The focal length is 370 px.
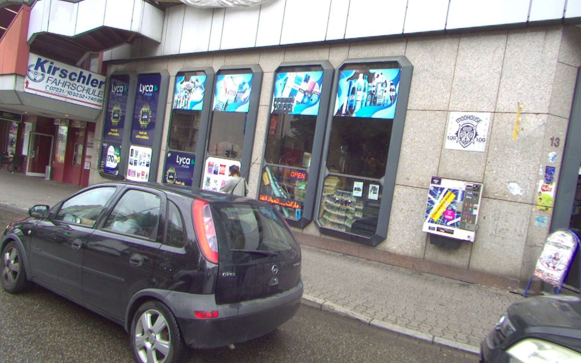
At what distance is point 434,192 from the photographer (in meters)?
6.86

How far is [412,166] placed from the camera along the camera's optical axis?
7.39 m

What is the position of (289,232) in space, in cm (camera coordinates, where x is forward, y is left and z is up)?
(369, 0, -49)

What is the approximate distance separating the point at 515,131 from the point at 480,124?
0.58 metres

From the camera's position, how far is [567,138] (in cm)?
623

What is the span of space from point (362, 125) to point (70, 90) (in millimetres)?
11996

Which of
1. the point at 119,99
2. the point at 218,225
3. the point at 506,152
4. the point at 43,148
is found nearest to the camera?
the point at 218,225

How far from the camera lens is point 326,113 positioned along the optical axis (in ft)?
28.1

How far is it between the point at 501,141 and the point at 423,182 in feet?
5.03

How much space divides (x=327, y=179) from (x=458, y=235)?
10.0 ft

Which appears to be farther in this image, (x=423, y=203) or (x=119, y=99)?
(x=119, y=99)

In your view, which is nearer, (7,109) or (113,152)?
(113,152)

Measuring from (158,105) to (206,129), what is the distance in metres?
2.46

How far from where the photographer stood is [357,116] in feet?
26.4

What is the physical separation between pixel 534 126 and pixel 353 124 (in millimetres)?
11315

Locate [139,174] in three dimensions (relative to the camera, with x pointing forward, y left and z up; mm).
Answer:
(12664, 5152, 215)

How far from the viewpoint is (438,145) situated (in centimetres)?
713

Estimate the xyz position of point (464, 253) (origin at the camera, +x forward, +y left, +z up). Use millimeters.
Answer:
(6712, -3260, -1294)

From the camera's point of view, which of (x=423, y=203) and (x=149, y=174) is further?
(x=149, y=174)

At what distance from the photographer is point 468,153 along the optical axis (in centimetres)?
680

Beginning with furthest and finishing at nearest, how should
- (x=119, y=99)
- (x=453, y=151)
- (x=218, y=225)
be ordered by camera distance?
(x=119, y=99), (x=453, y=151), (x=218, y=225)

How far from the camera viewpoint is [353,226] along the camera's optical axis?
791 cm

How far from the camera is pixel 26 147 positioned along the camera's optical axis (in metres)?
18.6
